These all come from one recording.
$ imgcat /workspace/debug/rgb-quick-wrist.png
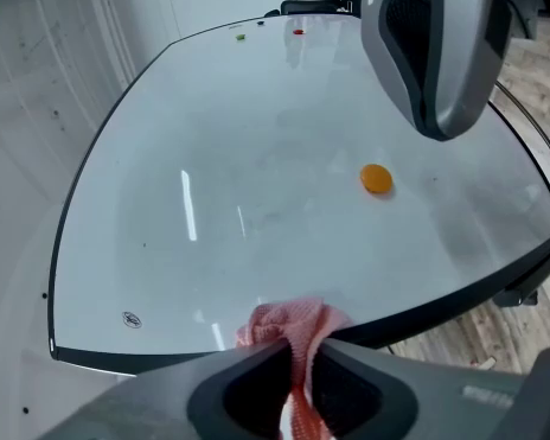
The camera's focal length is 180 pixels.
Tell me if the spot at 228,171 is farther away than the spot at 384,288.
Yep
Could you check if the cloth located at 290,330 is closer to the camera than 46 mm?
Nope
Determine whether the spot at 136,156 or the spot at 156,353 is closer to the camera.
The spot at 156,353
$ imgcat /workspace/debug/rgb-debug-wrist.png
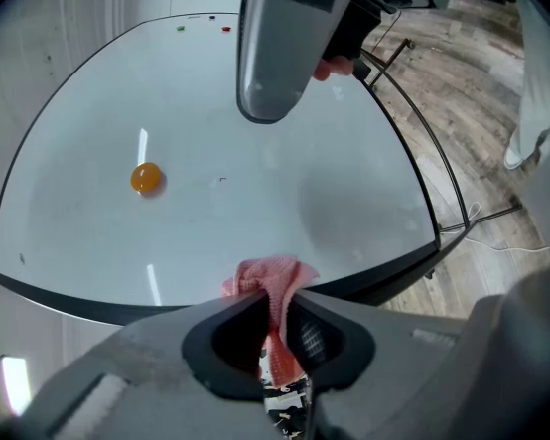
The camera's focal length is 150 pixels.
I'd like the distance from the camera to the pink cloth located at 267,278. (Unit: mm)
About 111 mm
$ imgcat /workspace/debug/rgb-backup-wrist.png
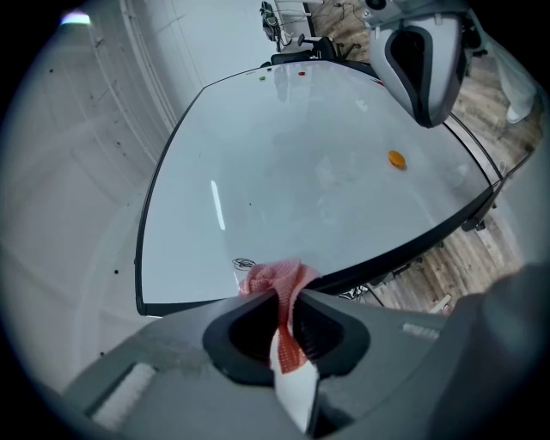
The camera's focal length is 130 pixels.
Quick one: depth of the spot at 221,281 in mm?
About 129 mm
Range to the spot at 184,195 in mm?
About 186 mm
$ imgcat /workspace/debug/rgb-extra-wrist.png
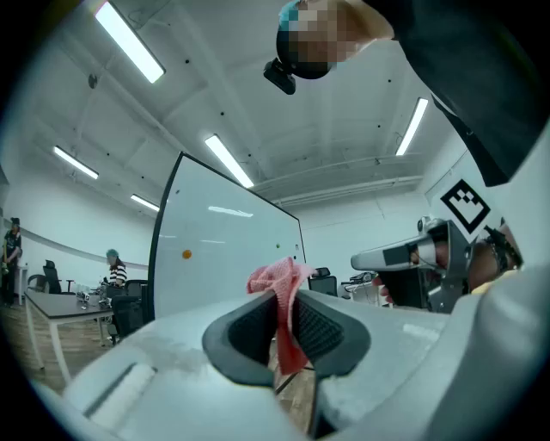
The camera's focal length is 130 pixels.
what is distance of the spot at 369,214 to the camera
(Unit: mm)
About 3098 mm
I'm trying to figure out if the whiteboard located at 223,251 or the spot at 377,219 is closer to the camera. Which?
The whiteboard located at 223,251
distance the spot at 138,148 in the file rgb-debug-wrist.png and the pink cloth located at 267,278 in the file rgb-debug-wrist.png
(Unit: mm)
About 186 mm
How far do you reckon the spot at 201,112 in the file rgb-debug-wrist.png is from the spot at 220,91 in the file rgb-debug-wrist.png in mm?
About 55 mm
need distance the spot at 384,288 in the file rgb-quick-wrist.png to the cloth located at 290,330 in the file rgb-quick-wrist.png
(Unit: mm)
About 73 mm
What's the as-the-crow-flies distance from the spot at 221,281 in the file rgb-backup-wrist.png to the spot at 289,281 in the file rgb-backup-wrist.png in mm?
About 77 mm
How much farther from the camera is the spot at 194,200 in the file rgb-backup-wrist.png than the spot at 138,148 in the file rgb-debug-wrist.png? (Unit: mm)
62 mm
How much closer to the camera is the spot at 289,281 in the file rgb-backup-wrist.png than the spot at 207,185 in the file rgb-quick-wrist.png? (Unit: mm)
62 mm
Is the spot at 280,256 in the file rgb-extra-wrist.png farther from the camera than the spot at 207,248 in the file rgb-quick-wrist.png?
Yep
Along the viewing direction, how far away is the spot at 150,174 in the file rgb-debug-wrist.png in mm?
About 109 mm
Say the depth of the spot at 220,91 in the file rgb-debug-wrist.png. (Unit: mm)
About 163 mm
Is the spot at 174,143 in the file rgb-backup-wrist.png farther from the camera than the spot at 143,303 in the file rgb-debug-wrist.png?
Yep
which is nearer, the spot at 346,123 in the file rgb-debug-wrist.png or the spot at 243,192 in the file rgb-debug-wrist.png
The spot at 243,192 in the file rgb-debug-wrist.png
